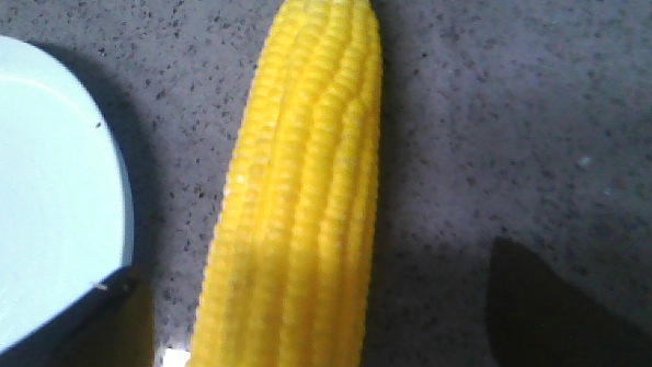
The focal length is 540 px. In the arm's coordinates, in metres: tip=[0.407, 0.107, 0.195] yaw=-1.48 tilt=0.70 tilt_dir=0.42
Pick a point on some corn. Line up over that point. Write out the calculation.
Corn: at (279, 330)
Going straight down, the gripper lands at: (367, 306)
Error right in the image ≈ -0.021 m
Error up in the image ≈ -0.006 m
Image right, in the arm's axes = (cos(yaw), sin(yaw)) = (cos(-1.48), sin(-1.48)) = (0.091, -0.996)
Image up, in the arm's axes = (-sin(yaw), cos(yaw)) = (0.996, 0.091)
Move = error right · image right + error up · image up = -0.021 · (0.091, -0.996) + (-0.006) · (0.996, 0.091) = (-0.008, 0.020) m
Target = tip + move = (0.407, 0.107) + (-0.008, 0.020) = (0.399, 0.127) m
Distance to move = √((-0.008)² + 0.020²) = 0.022 m
Lined up to begin with (within 0.02 m)? 0.022 ≥ 0.02, so no
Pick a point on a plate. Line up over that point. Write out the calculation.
Plate: at (48, 209)
Going straight down, the gripper lands at: (367, 306)
Error right in the image ≈ -0.135 m
Error up in the image ≈ 0.041 m
Image right, in the arm's axes = (cos(yaw), sin(yaw)) = (cos(-1.48), sin(-1.48)) = (0.091, -0.996)
Image up, in the arm's axes = (-sin(yaw), cos(yaw)) = (0.996, 0.091)
Move = error right · image right + error up · image up = -0.135 · (0.091, -0.996) + 0.041 · (0.996, 0.091) = (0.029, 0.138) m
Target = tip + move = (0.407, 0.107) + (0.029, 0.138) = (0.436, 0.245) m
Distance to move = √(0.029² + 0.138²) = 0.141 m
Lined up to begin with (within 0.02 m)? 0.141 ≥ 0.02, so no
